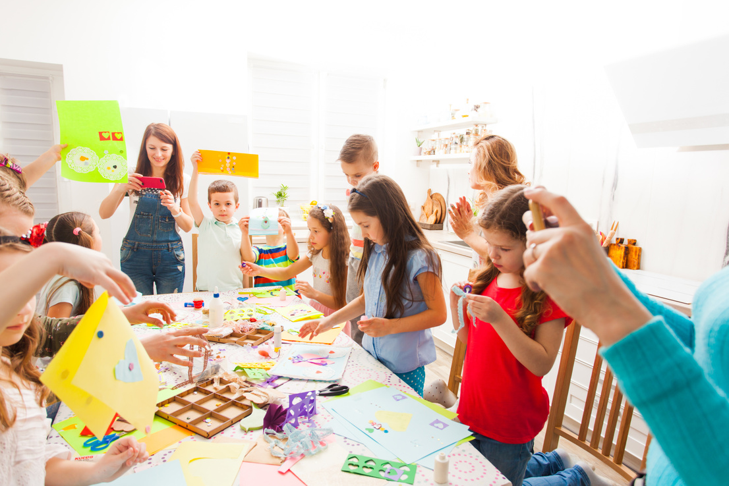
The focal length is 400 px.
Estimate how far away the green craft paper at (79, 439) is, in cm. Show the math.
Opposite edges: (53, 425), (173, 424)
Physical size parallel to the image plane ≈ 28.6 cm
Apparent size = √((173 - 53)² + (425 - 424)²) = 120 px
Depth = focal length · physical size / apparent size = 400 · 28.6 / 120 = 95.3 cm
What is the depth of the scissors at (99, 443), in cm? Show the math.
Opposite edges: (82, 445), (120, 437)
Physical size parallel to the image plane ≈ 8.8 cm
Apparent size = √((120 - 82)² + (445 - 437)²) = 39 px
Depth = focal length · physical size / apparent size = 400 · 8.8 / 39 = 90.3 cm
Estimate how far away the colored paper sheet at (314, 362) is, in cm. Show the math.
Opposite edges: (268, 370), (342, 375)
Physical size parallel to the image plane ≈ 25.1 cm
Apparent size = √((342 - 268)² + (375 - 370)²) = 74 px
Depth = focal length · physical size / apparent size = 400 · 25.1 / 74 = 135.7 cm
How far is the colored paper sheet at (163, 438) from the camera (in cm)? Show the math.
Opposite edges: (149, 455), (193, 433)
Physical size parallel to the image plane ≈ 11.7 cm
Apparent size = √((193 - 149)² + (455 - 433)²) = 49 px
Depth = focal length · physical size / apparent size = 400 · 11.7 / 49 = 95.5 cm
